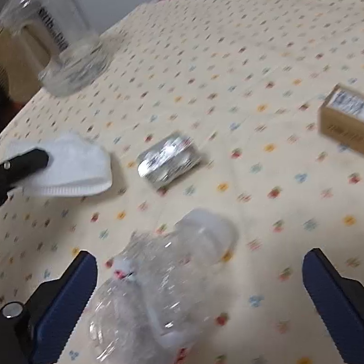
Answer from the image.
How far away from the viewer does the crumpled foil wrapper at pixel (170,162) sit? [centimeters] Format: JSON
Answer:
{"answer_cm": 19.5}
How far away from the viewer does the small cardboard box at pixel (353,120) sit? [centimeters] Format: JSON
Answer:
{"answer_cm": 16.5}
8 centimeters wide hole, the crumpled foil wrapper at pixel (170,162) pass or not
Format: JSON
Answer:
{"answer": true}
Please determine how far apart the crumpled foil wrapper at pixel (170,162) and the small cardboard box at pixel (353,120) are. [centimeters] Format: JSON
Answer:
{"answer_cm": 12.8}
